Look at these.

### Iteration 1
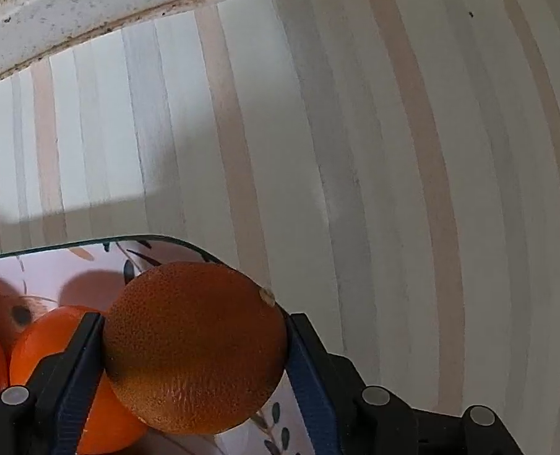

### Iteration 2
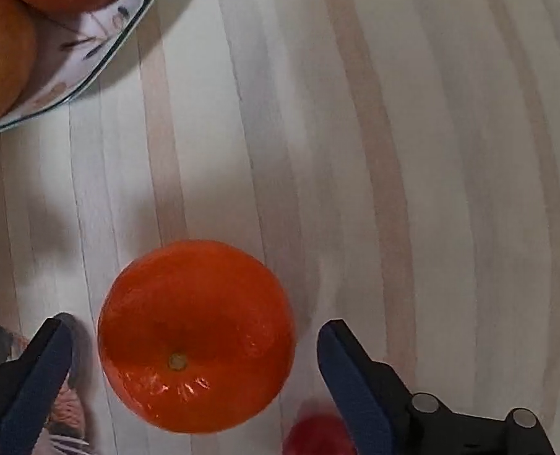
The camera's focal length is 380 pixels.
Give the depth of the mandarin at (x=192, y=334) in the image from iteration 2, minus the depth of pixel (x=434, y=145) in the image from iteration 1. -60 mm.
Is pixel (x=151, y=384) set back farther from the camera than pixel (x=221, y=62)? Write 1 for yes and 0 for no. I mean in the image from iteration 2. 0
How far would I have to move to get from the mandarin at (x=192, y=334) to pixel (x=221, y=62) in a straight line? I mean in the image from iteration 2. 108 mm.
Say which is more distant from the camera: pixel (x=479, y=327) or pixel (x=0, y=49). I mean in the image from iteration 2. Pixel (x=479, y=327).
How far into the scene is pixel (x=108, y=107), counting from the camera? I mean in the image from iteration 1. 164 mm.
